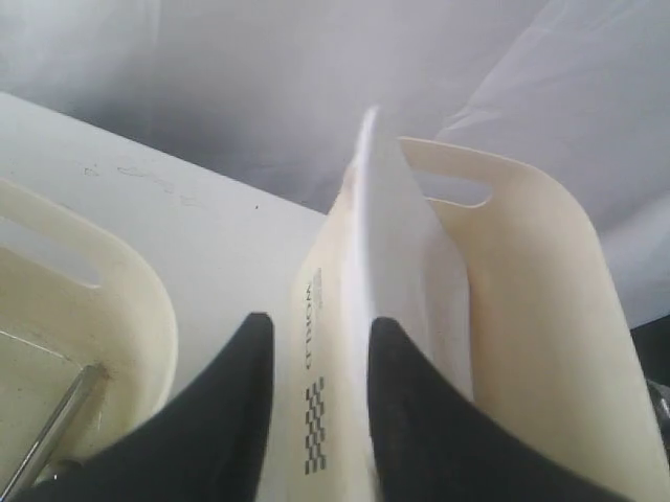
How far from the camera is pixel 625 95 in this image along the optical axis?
38.3 cm

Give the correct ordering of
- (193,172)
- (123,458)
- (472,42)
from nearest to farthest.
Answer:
(123,458) < (472,42) < (193,172)

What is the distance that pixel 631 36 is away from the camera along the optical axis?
13.67 inches

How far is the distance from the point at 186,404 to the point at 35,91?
481 mm

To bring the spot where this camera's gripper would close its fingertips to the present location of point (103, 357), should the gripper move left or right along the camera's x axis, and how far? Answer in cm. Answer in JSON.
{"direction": "left", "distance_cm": 15.2}

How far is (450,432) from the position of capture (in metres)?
0.074

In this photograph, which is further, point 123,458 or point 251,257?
point 251,257

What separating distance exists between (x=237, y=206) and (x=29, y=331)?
0.180m

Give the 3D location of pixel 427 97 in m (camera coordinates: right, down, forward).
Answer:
(0.075, -0.104, 0.413)

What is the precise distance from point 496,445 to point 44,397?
1.061 ft

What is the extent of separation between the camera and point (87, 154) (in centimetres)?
42.0

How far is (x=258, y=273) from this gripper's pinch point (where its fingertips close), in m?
0.300

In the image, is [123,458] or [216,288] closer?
[123,458]

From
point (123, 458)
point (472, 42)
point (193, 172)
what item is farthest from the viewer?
point (193, 172)

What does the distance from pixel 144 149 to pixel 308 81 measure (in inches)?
5.98

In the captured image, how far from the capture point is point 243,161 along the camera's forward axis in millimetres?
501

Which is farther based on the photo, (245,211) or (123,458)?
(245,211)

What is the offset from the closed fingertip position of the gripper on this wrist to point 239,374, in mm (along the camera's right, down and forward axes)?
(-19, -7, -27)

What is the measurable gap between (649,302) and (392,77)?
15.04 inches

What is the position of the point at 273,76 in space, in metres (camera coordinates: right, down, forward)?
(-0.048, -0.122, 0.417)

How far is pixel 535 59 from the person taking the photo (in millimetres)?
372

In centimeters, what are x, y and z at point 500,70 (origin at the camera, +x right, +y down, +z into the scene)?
(12.3, -11.6, 38.3)

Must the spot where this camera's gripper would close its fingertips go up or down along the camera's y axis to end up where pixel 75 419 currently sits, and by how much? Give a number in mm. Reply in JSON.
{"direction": "down", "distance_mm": 83}

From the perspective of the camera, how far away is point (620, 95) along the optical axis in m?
0.384

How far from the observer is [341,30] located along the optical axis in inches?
14.76

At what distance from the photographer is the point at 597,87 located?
0.382 metres

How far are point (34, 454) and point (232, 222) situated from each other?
0.209m
